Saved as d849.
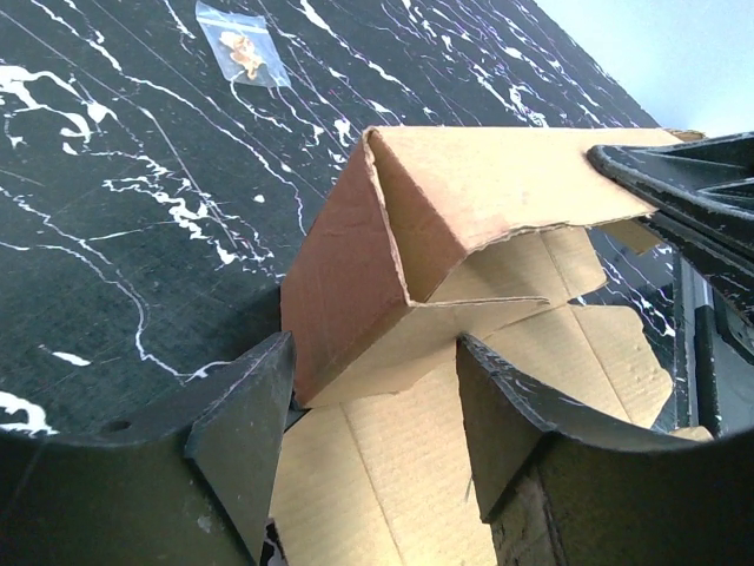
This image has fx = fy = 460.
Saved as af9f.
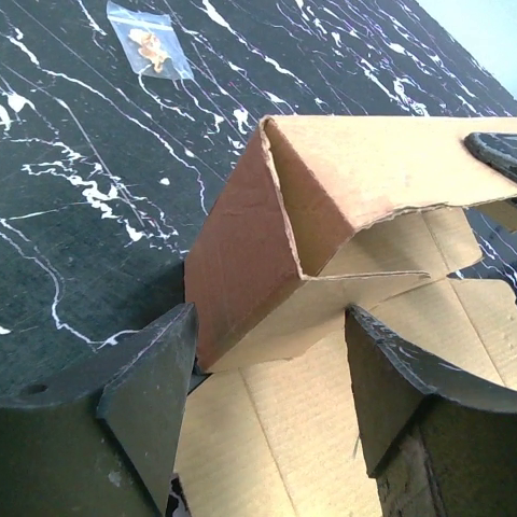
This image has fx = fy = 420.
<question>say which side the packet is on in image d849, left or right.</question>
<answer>Left</answer>
